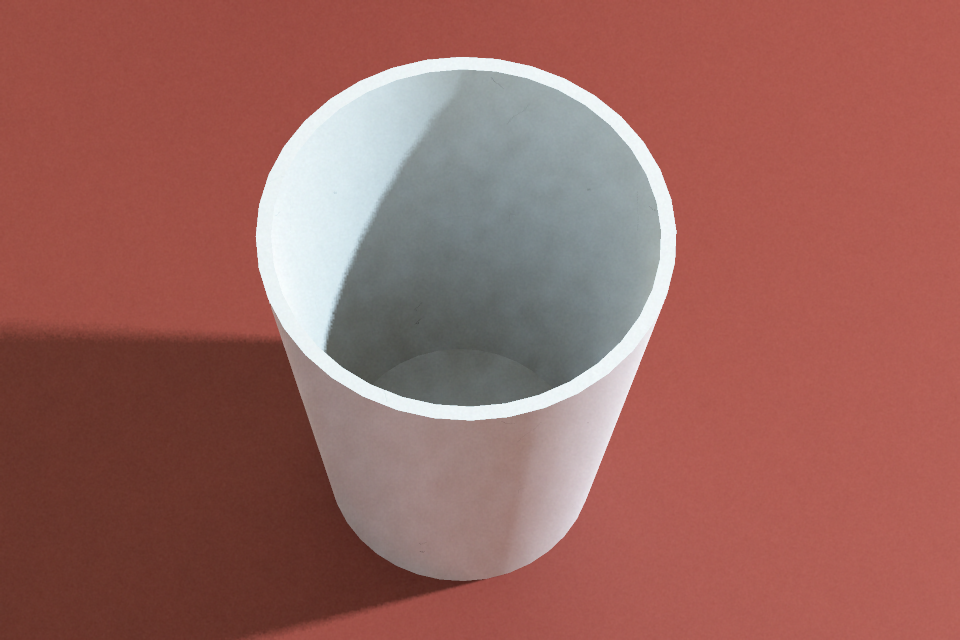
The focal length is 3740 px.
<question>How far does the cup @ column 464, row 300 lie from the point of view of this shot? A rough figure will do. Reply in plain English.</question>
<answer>Relative to the camera, the cup @ column 464, row 300 sits at a depth of 81 centimeters.</answer>
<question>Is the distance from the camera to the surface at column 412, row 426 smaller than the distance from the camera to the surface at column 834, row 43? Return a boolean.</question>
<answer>True</answer>
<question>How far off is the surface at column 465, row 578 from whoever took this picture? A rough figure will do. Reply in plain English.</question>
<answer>Along the camera's viewing axis, the surface at column 465, row 578 is 80 centimeters out.</answer>
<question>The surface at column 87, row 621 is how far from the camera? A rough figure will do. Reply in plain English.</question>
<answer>The estimated depth of the surface at column 87, row 621 from the camera is 80 centimeters.</answer>
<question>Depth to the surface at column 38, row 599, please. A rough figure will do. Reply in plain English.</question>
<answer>The surface at column 38, row 599 is at a depth of 80 centimeters.</answer>
